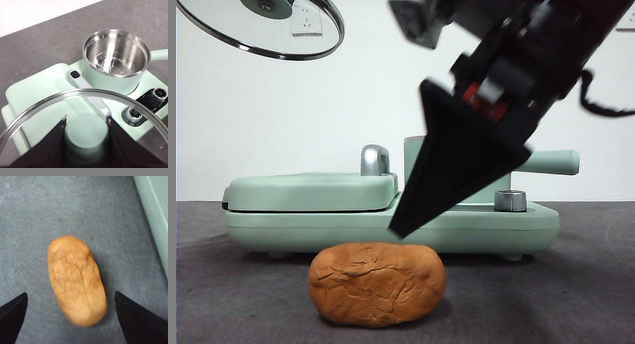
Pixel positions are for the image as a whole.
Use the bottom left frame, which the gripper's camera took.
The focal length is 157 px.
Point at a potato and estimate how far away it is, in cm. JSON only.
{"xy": [77, 279], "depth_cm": 15.1}
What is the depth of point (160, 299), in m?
0.187
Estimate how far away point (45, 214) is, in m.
0.222
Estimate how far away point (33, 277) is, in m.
0.197
